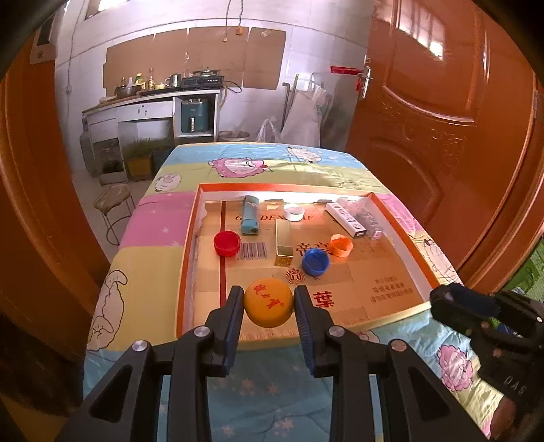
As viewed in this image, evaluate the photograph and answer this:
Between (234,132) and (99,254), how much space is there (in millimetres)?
1863

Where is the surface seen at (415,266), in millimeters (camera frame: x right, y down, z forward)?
(207, 41, 243)

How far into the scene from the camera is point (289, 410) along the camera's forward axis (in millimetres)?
127

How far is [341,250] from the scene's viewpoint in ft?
0.803

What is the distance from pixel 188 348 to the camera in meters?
0.067

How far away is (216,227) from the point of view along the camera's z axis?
0.865 ft

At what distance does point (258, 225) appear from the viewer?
0.262 m

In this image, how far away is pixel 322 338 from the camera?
76 millimetres

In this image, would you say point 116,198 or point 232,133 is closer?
point 116,198

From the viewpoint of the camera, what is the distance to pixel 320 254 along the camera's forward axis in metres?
0.233

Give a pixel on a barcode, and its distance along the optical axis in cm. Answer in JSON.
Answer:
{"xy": [253, 251], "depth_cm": 24.0}

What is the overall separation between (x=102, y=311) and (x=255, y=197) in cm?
26.1

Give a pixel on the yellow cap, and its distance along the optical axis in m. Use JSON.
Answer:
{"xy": [268, 302], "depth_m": 0.114}

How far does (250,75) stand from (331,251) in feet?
6.470

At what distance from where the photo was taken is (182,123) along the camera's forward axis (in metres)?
1.374

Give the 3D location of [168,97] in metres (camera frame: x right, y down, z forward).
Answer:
(-0.740, -1.016, 1.127)

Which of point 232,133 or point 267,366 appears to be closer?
point 267,366

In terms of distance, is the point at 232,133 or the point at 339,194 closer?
the point at 339,194

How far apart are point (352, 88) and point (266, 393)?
5.453 ft
